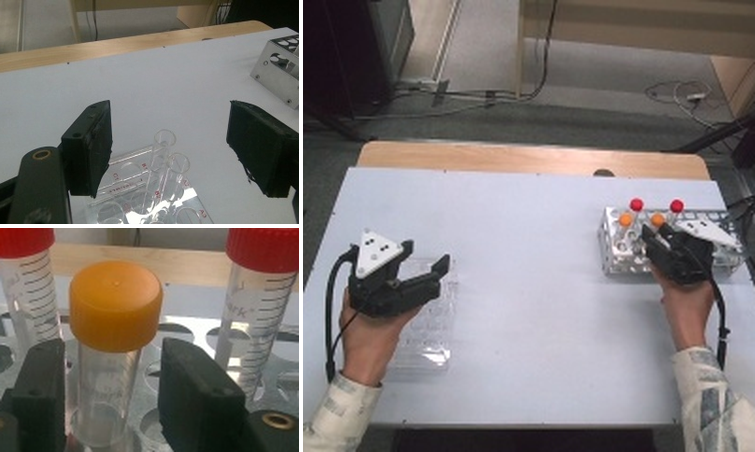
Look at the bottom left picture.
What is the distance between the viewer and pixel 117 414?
9.6 centimetres

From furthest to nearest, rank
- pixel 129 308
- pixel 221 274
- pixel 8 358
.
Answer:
1. pixel 221 274
2. pixel 8 358
3. pixel 129 308

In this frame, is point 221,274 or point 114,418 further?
point 221,274

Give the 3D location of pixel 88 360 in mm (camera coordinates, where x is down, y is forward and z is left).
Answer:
(5, 78, 14)

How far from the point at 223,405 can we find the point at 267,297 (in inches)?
1.56

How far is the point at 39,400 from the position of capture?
2.73 inches

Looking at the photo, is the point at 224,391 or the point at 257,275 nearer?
the point at 224,391

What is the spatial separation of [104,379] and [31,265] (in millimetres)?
42

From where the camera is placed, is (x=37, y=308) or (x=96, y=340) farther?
(x=37, y=308)

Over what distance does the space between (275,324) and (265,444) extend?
0.174 feet

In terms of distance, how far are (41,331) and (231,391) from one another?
0.068 meters

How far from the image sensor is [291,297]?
1.036 feet

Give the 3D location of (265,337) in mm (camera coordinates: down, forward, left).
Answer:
(0, 111, -33)

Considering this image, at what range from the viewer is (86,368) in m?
0.080

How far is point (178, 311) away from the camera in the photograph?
289 mm

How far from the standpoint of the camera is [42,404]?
69 mm

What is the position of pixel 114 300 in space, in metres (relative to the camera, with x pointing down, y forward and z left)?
(-0.008, 0.075, 0.008)

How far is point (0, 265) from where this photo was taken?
99mm

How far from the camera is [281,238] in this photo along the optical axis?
89 millimetres

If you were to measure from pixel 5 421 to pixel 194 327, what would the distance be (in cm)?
10.6

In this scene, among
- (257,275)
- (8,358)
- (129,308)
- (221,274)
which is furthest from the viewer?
(221,274)

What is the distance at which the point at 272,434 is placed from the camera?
6.7 cm
